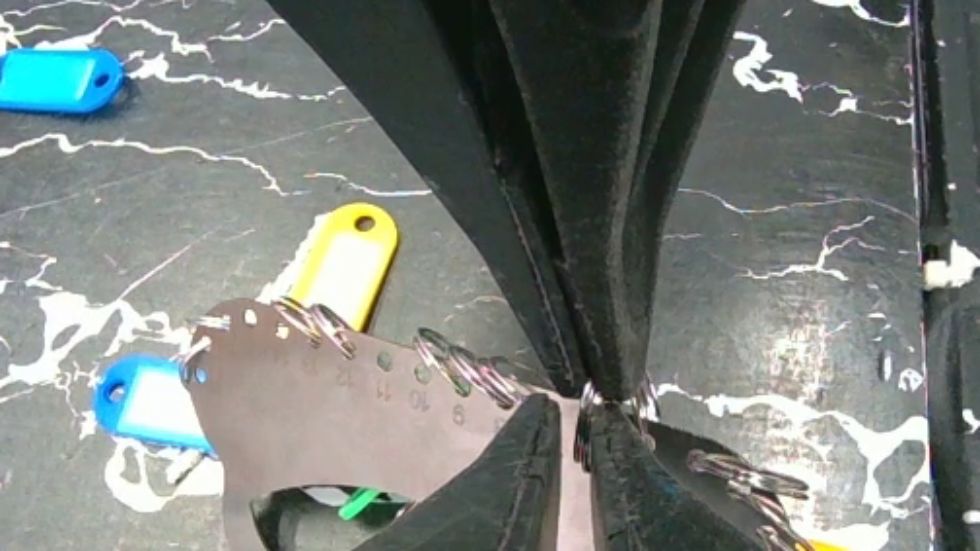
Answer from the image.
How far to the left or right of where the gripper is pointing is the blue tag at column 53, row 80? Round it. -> 17 cm to the left
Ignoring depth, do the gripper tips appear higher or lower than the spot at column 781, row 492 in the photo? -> higher
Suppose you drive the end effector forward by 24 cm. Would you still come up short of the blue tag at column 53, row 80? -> no
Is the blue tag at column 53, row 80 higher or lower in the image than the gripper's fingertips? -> higher
